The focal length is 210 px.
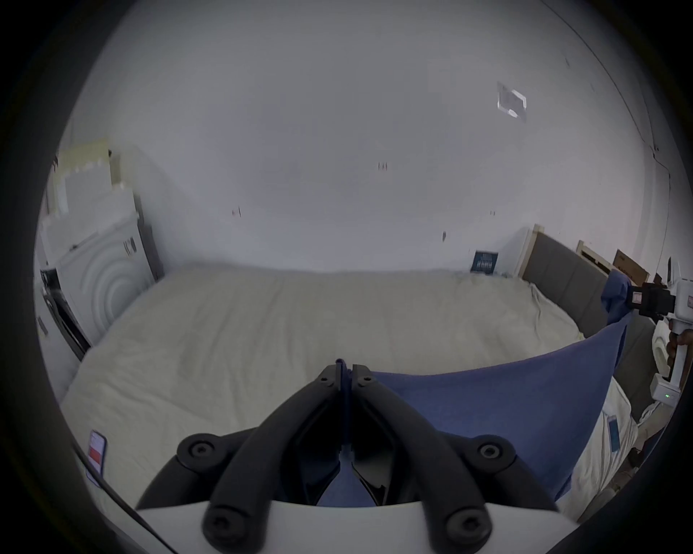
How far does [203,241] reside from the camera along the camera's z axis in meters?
0.880

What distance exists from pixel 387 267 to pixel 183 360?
2.974 ft

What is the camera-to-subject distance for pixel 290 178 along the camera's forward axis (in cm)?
76.8

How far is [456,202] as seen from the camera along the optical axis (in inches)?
32.66

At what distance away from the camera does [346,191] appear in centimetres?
80.5

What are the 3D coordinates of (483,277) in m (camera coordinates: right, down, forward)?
(0.696, 0.002, 0.898)

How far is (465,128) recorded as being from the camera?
2.120 feet

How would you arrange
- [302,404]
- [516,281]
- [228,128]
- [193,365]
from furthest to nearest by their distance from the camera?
[516,281], [228,128], [193,365], [302,404]

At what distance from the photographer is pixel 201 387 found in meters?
0.369

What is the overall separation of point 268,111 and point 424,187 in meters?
0.740

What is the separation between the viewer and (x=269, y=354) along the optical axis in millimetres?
499

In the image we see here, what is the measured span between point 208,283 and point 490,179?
1.394 metres

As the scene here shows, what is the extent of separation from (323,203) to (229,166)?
0.464 metres

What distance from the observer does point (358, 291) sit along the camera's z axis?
0.787m

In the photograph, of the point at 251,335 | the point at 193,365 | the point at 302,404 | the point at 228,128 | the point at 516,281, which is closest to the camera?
the point at 302,404

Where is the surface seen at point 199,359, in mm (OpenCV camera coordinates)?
(-405, 225, 436)

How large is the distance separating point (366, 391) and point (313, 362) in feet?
1.487

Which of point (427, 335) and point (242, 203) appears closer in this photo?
point (427, 335)

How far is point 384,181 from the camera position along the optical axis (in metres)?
0.787

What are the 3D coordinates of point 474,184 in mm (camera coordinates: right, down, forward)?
(603, -442, 780)

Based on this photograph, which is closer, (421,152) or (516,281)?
(421,152)

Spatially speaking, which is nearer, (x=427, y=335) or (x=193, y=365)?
(x=193, y=365)

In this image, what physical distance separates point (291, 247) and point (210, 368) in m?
0.633
